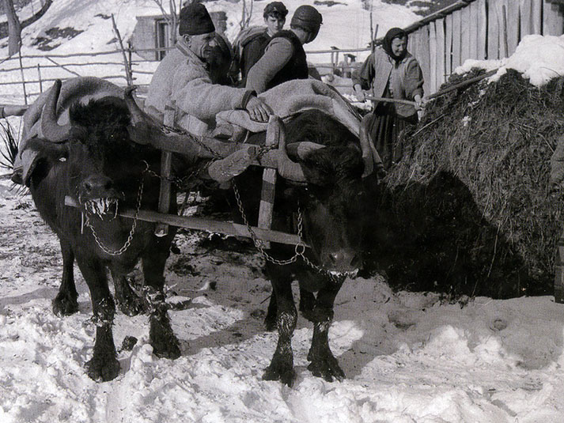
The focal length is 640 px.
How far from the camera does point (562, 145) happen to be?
4.19 metres

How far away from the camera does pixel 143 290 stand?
5.00m

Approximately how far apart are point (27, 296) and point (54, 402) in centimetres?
213

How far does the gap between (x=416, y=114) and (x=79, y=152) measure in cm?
397

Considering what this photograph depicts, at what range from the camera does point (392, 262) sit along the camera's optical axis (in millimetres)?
6160

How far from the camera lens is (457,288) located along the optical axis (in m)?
5.80

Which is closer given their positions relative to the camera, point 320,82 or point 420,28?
point 320,82

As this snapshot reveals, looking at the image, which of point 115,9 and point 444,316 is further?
point 115,9

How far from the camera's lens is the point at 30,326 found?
4.80 m

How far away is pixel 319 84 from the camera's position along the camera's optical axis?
4.62 m

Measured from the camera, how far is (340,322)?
18.0 feet

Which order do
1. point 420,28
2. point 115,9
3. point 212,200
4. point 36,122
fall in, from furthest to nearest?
1. point 115,9
2. point 420,28
3. point 212,200
4. point 36,122

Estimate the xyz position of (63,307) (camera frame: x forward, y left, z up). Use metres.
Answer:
(5.40, 1.84, -0.81)

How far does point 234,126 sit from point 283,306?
1.34 metres

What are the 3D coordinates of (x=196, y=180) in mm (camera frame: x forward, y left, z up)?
(4485, 597, 216)

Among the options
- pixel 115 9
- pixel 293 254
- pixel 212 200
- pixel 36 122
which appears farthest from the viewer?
pixel 115 9

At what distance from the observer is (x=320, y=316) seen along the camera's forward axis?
14.8ft

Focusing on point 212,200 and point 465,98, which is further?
point 212,200

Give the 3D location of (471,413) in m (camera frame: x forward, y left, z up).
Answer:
(3.51, -1.02, -1.09)

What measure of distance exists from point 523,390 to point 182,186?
2.56m

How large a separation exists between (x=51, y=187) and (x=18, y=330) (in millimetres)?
1101

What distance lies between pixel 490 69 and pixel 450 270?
5.82 ft

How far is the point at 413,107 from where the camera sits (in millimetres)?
6527
